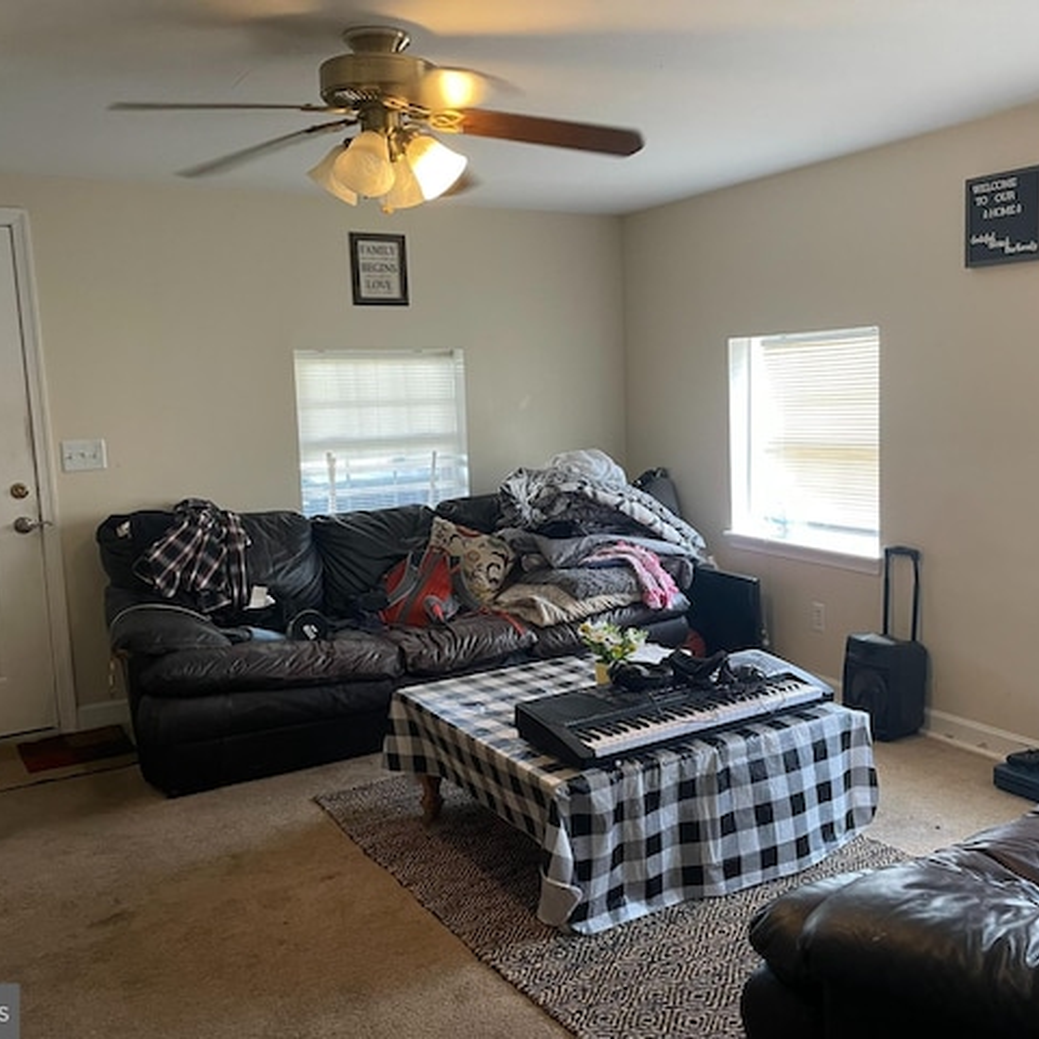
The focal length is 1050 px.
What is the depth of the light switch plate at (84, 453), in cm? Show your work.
Opposite edges: (61, 455), (106, 455)
True size ≈ 18.6 cm
Size in pixels = 106 - 61 = 45 px
Distance from the camera = focal length × true size / size in pixels = 1050 × 18.6 / 45 = 434.0 cm
